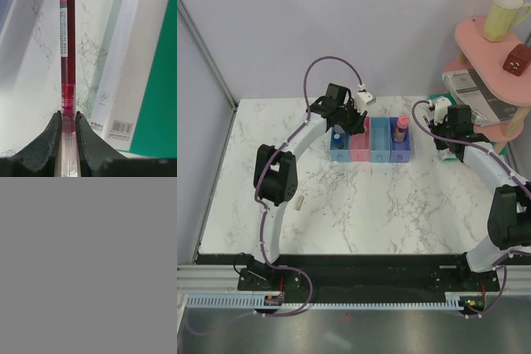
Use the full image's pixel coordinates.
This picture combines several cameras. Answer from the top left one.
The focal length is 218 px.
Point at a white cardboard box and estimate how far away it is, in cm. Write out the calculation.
Location: (134, 55)
Opposite edges: (111, 42), (154, 54)
Size in the image = sqrt((154 - 111)^2 + (54 - 42)^2) = 45 px
Physical size ≈ 4.8 cm
Distance from the camera = focal length * physical size / size in the image = 218 * 4.8 / 45 = 23.3 cm
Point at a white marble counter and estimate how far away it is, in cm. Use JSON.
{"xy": [29, 77], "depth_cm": 25.2}
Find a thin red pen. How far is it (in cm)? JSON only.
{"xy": [66, 38], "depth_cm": 13.0}
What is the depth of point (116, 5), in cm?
26.7
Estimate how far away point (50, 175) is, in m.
0.075
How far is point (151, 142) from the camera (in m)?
0.241
